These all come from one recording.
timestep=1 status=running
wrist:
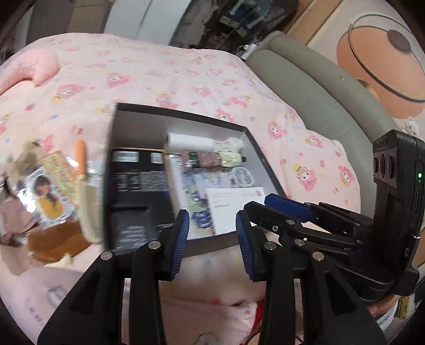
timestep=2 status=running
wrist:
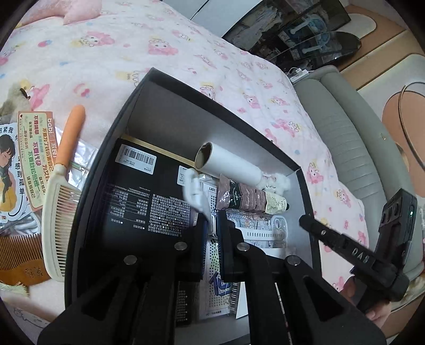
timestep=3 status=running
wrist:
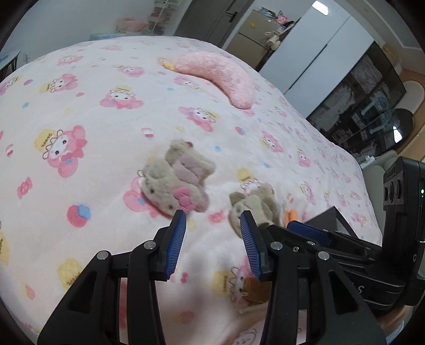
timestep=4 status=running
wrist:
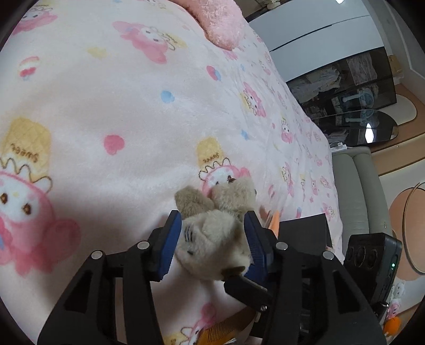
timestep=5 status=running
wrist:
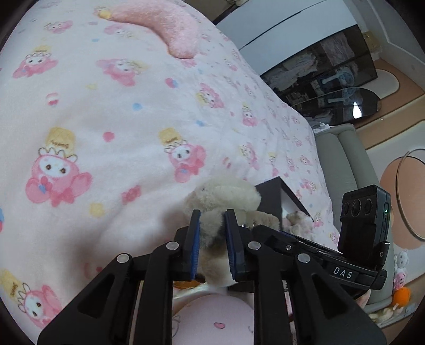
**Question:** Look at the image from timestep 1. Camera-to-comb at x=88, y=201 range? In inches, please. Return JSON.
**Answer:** {"answer_in": 7.9}

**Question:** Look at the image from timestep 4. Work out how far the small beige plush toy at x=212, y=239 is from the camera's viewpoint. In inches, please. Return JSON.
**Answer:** {"answer_in": 4.4}

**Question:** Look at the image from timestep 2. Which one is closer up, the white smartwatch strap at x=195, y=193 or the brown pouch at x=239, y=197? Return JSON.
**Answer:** {"answer": "white smartwatch strap"}

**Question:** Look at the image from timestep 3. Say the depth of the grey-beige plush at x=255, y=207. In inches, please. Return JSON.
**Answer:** {"answer_in": 9.5}

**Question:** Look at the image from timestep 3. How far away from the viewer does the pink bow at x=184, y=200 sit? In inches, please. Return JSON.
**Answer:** {"answer_in": 7.4}

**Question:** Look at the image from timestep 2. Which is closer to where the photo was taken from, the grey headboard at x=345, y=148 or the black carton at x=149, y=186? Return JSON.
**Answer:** {"answer": "black carton"}

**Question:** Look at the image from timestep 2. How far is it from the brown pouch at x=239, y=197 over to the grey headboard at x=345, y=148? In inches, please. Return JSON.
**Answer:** {"answer_in": 32.6}

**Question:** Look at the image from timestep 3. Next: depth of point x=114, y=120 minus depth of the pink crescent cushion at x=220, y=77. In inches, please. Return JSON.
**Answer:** {"answer_in": -11.4}

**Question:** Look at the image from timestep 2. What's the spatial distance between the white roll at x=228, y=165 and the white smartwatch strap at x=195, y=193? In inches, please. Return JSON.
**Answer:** {"answer_in": 2.6}

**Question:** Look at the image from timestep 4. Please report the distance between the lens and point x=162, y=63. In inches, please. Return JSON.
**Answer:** {"answer_in": 5.8}

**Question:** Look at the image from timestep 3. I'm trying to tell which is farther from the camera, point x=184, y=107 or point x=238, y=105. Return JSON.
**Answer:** {"answer": "point x=238, y=105"}

